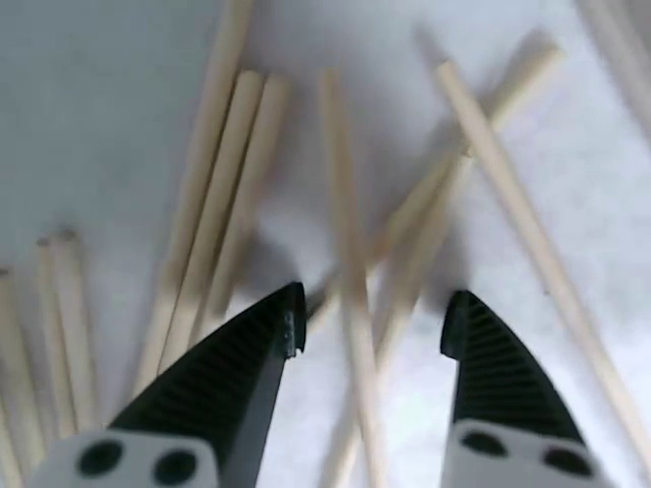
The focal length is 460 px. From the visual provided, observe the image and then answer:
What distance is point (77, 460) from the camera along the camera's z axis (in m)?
0.070

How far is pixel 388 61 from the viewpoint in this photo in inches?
3.72

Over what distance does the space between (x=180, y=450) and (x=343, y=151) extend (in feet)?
0.218

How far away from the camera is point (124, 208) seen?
0.109 metres

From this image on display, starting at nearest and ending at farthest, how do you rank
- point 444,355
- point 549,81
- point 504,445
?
1. point 504,445
2. point 549,81
3. point 444,355

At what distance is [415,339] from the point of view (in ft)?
0.410

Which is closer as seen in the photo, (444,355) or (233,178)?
(233,178)

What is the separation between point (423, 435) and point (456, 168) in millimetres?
84

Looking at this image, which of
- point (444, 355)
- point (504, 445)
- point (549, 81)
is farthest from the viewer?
point (444, 355)

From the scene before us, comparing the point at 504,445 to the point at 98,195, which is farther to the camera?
the point at 98,195

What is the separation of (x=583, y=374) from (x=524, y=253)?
0.044 metres

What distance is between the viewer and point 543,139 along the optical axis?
101 millimetres

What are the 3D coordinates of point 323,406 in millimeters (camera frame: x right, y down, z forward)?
(-4, 48, 136)

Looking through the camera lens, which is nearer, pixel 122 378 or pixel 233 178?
pixel 233 178

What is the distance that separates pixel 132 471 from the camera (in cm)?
6.8

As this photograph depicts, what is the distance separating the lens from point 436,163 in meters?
0.103

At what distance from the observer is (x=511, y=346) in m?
0.101

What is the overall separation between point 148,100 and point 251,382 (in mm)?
63

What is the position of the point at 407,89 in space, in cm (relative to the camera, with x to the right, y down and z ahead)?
(1.5, -3.3, 9.7)

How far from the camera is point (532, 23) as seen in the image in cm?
9.1

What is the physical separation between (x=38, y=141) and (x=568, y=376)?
5.78 inches

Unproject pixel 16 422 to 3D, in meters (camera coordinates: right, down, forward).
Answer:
(-0.098, 0.055, 0.140)
